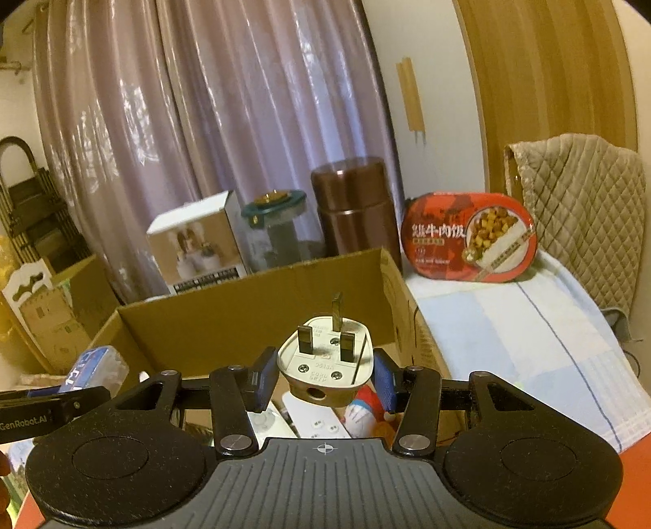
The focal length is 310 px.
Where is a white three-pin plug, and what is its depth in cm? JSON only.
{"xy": [325, 361], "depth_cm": 13.2}
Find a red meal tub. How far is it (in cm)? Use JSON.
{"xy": [468, 238], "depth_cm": 40.3}
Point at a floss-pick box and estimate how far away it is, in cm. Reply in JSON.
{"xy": [91, 368], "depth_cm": 18.4}
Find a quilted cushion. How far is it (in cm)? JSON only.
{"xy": [578, 212], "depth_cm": 40.3}
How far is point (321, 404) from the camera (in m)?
0.13
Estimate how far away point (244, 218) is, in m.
0.42
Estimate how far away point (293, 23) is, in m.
0.90
